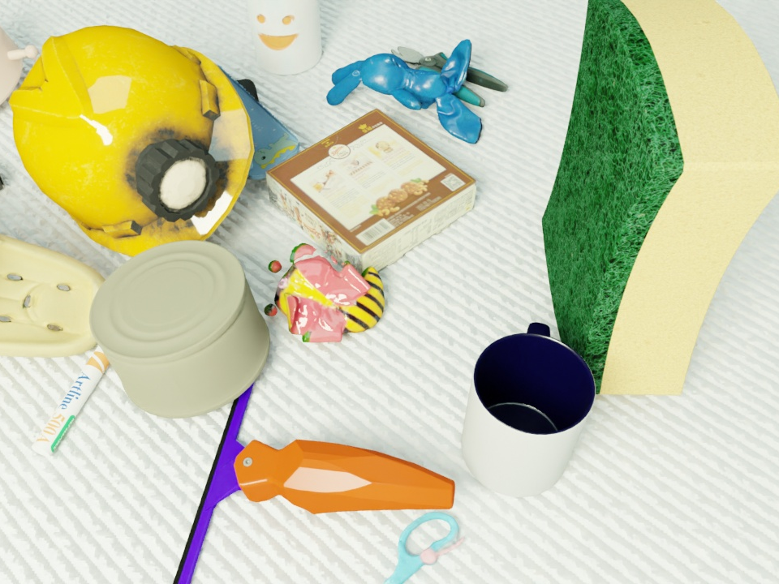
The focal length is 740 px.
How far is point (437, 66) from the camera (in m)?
0.828
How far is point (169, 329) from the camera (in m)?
0.558
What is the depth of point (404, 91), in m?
0.759
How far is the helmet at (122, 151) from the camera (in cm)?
66.6
